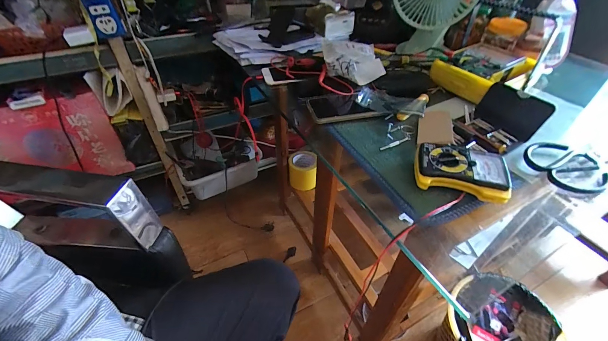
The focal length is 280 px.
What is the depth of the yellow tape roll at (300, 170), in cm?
103.9
